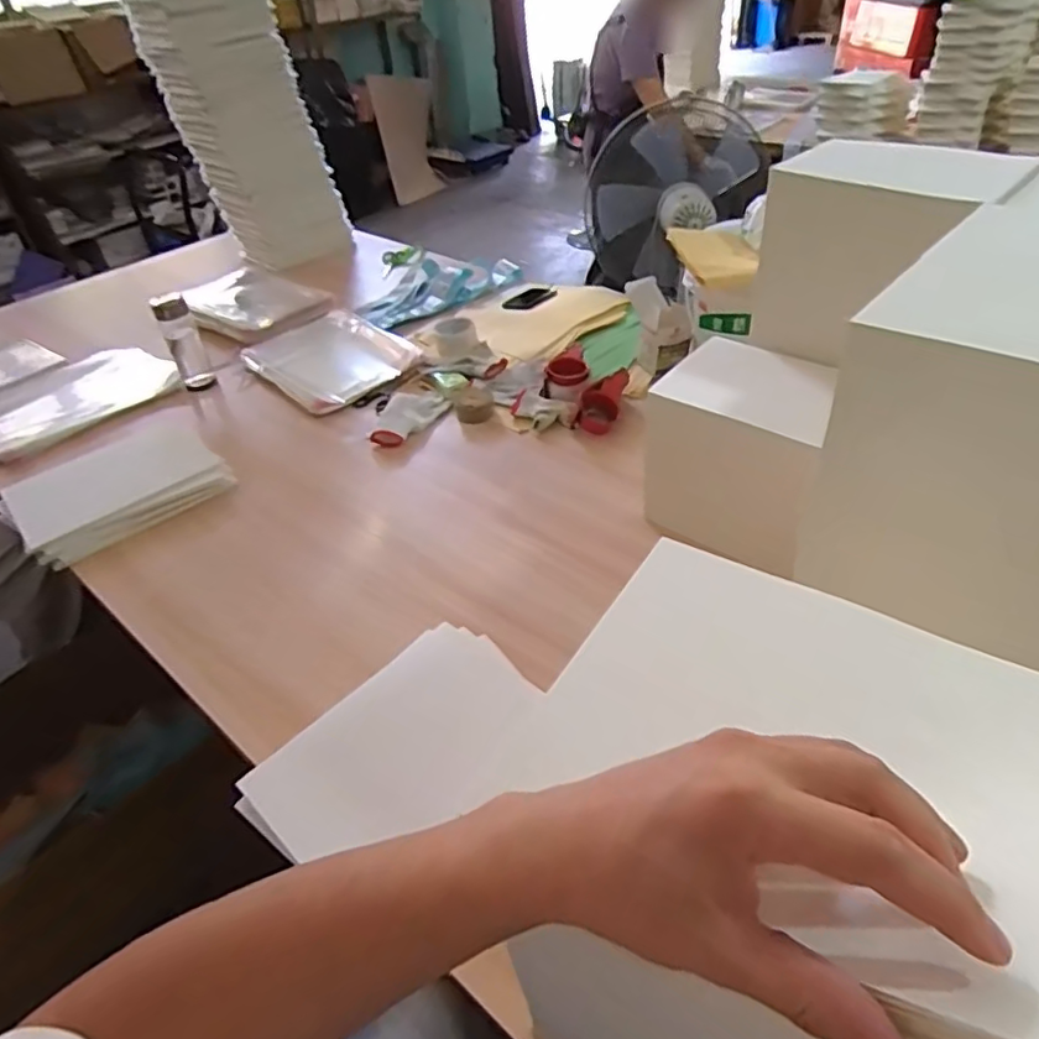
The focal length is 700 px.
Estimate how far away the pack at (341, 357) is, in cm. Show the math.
Endpoints: (241, 358), (420, 352)
Actual size ≈ 36.4 cm
Size in pixels = √((420 − 241)² + (358 − 352)²) = 179 px
Depth = focal length × actual size ÷ size in pixels = 700 × 36.4 ÷ 179 = 142.3 cm
